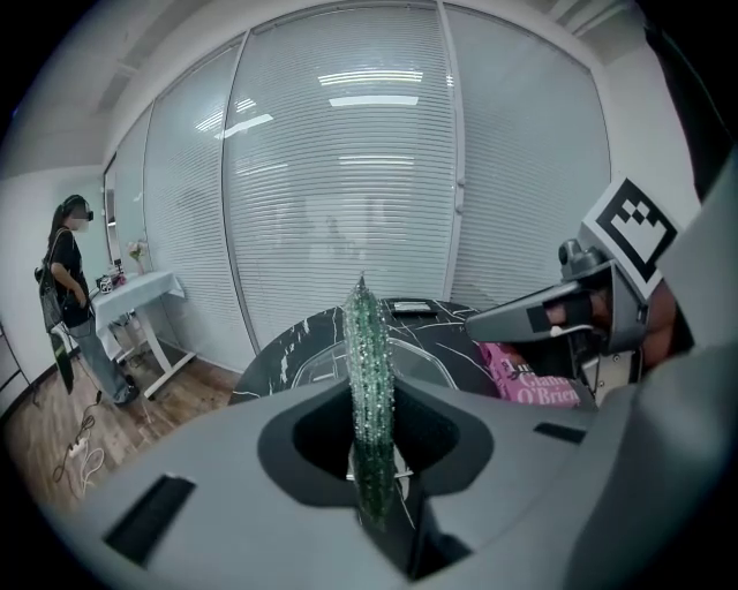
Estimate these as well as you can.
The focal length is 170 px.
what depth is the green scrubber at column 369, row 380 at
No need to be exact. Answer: 0.08m
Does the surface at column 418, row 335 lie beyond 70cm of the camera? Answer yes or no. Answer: no
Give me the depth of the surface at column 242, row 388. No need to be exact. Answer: 0.27m
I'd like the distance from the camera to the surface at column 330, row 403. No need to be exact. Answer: 0.07m
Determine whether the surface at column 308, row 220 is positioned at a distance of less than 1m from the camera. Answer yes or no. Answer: yes
